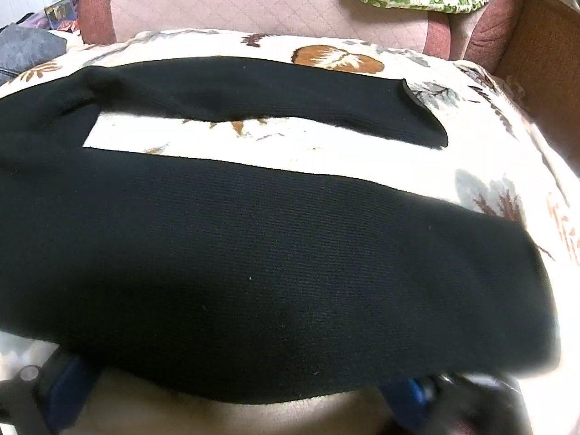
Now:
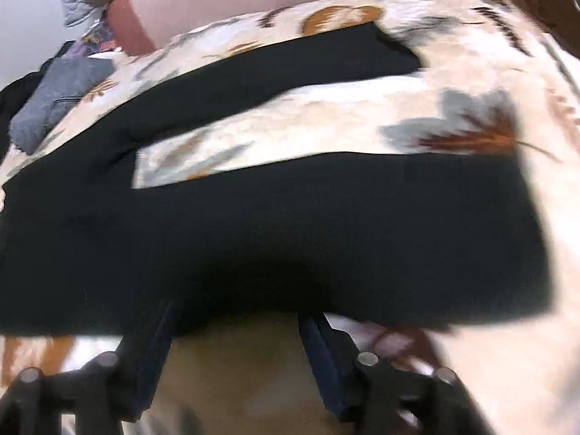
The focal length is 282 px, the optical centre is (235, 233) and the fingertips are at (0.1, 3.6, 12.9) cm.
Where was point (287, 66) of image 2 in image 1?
[281, 88]
